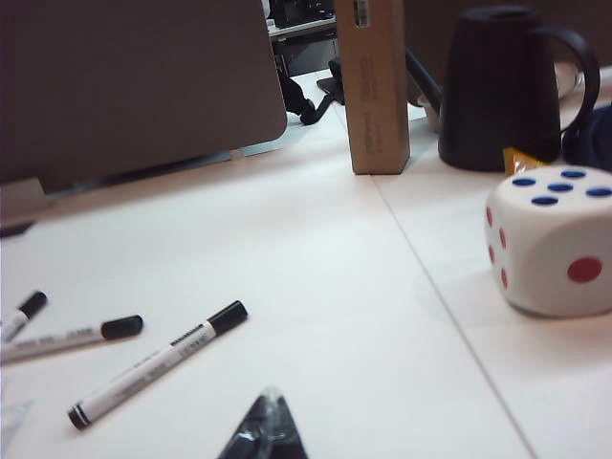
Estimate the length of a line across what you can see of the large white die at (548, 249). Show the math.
Physical span ≈ 10.8 cm
Endpoints: (548, 166), (548, 315)
Span in pixels = 315 − 166 = 149 px
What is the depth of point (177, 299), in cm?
42.1
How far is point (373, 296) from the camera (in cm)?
36.4
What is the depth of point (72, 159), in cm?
74.5
